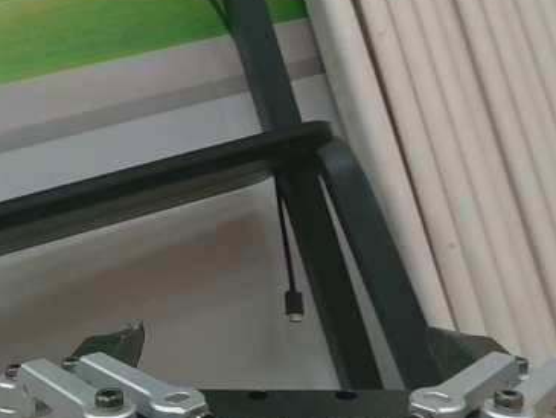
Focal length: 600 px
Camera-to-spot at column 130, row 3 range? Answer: Roughly 80.0 cm from the viewpoint.
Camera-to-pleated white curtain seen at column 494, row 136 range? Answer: Roughly 77.0 cm from the viewpoint.
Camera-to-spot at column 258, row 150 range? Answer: Roughly 52.2 cm from the viewpoint.
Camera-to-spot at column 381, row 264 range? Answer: Roughly 58.5 cm from the viewpoint.
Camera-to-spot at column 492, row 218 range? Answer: Roughly 74.9 cm from the viewpoint.
